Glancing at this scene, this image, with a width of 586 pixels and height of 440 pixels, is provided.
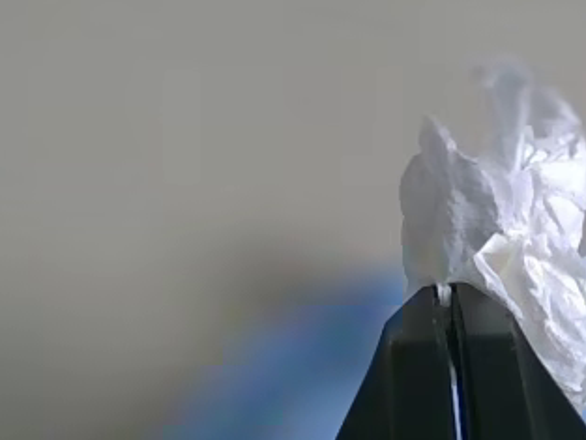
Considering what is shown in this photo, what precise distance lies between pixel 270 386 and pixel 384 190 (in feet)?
0.25

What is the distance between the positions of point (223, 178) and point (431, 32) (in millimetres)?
105

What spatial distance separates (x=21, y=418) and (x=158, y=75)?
5.01 inches

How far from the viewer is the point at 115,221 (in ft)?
0.74

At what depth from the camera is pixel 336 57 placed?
272mm

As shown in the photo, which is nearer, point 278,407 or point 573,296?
point 573,296

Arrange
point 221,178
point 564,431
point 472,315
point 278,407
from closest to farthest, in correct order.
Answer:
1. point 564,431
2. point 472,315
3. point 278,407
4. point 221,178

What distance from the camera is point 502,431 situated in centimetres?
8.4

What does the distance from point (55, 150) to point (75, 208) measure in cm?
2.5

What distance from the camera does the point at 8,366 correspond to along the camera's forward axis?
19.5 cm

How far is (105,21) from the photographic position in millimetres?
283

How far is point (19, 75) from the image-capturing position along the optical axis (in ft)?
0.87

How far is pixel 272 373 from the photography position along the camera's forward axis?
191 mm

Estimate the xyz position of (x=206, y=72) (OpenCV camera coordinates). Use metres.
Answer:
(-0.029, -0.051, 0.266)

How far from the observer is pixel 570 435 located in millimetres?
85

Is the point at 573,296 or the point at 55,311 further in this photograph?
the point at 55,311

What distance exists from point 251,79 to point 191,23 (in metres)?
0.04

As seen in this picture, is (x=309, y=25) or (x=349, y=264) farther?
(x=309, y=25)

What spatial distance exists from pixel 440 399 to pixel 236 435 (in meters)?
0.10

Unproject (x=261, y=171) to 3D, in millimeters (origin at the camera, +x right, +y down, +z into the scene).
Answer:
(-9, -15, 237)

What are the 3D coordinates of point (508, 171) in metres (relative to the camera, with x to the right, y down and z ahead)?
(0.037, -0.008, 0.123)

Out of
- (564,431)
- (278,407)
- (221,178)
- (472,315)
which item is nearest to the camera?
(564,431)

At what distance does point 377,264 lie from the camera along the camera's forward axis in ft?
0.70
